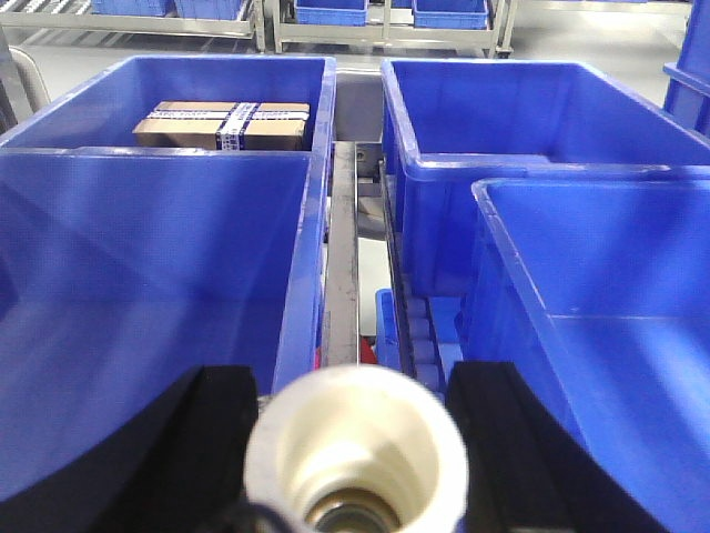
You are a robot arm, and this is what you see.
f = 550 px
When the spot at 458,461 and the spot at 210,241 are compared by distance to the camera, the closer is the spot at 458,461.
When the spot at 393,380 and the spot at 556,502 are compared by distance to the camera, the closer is the spot at 556,502.
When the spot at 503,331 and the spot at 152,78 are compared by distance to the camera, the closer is the spot at 503,331.
